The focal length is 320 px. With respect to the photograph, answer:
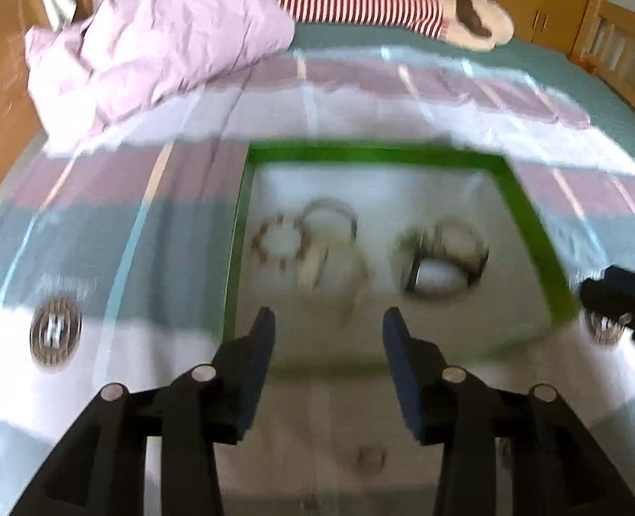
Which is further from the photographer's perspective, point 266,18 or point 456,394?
point 266,18

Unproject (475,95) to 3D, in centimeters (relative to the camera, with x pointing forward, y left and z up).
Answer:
(51.5, -31.6, 32.2)

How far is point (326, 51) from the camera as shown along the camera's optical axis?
580mm

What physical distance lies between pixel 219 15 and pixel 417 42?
0.535 meters

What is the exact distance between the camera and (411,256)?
0.989 feet

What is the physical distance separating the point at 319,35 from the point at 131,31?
0.470 m

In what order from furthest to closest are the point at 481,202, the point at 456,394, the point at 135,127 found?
the point at 135,127 → the point at 481,202 → the point at 456,394

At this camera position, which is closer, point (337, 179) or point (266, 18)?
point (337, 179)

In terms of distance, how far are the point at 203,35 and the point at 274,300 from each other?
48.6 cm

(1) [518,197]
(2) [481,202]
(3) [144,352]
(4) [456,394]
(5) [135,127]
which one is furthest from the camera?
(5) [135,127]

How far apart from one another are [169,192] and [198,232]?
7.7 cm

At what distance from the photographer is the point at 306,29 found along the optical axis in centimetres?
69.3

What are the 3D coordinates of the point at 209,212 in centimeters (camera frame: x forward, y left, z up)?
(32.6, 11.7, 4.8)

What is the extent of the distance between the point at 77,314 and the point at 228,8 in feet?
1.888

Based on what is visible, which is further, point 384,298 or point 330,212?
point 330,212

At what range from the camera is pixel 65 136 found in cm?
36.8

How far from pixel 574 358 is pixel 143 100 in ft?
2.276

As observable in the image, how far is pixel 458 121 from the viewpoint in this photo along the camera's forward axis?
1.480 ft

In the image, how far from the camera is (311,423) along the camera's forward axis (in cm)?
21.8

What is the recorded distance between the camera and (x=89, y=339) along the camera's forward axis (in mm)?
238

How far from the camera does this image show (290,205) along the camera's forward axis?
331 mm

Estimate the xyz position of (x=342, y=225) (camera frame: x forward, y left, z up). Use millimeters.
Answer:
(319, -26, 33)

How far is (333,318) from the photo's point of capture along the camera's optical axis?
266 mm
